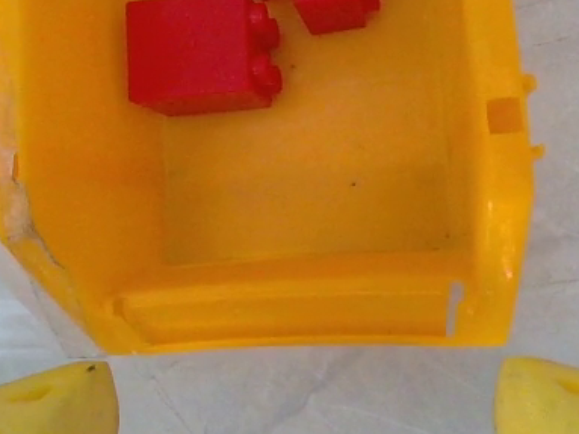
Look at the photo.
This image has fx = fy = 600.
**Question:** Is the orange container at pixel (356, 210) on the left or right of the gripper as seen in the photo?
**Answer:** right

**Question:** how far away is the orange container at pixel (356, 210) from the camera in this shot
Measure in millimeters.
**Answer:** 199 millimetres

